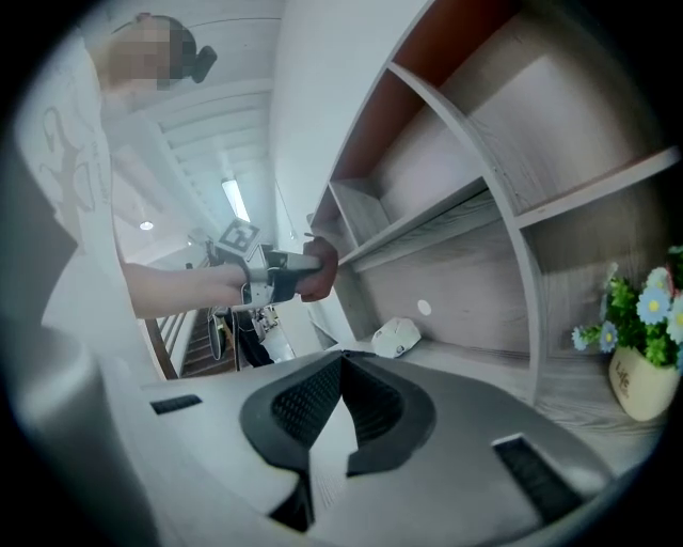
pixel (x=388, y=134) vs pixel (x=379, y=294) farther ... Pixel (x=379, y=294)
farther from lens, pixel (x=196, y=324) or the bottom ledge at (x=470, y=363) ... Pixel (x=196, y=324)
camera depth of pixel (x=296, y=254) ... 0.292 m
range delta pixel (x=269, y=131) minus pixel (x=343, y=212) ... 1.031 m
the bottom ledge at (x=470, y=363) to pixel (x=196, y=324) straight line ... 4.392 m
